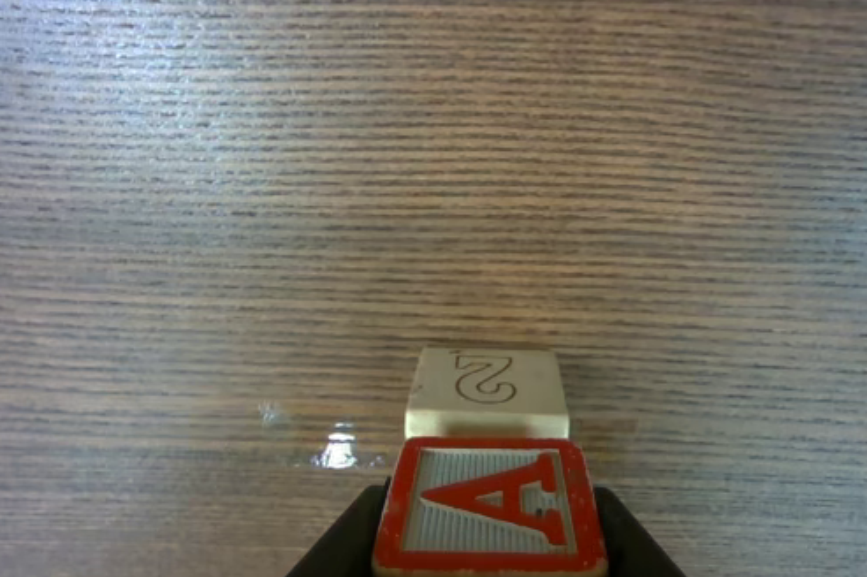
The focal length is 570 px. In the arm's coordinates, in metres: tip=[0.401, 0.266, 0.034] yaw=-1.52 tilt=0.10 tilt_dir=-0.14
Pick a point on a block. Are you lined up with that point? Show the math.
Block: at (488, 393)
Spot straight below the gripper: (489, 394)
Gap right in the image ~ 0.000 m
Gap up in the image ~ 0.012 m
Image right, in the arm's axes = (cos(yaw), sin(yaw)) = (cos(-1.52), sin(-1.52)) = (0.051, -0.999)
Image up, in the arm's axes = (-sin(yaw), cos(yaw)) = (0.999, 0.051)
Move = gap right * image right + gap up * image up = 0.000 * (0.051, -0.999) + 0.012 * (0.999, 0.051) = (0.012, 0.001) m
New position = tip + move = (0.401, 0.266) + (0.012, 0.001) = (0.413, 0.267) m
Length of the move = sqrt(0.012**2 + 0.001**2) = 0.012 m
Lined up (within 0.02 m)? 0.012 < 0.02, so yes
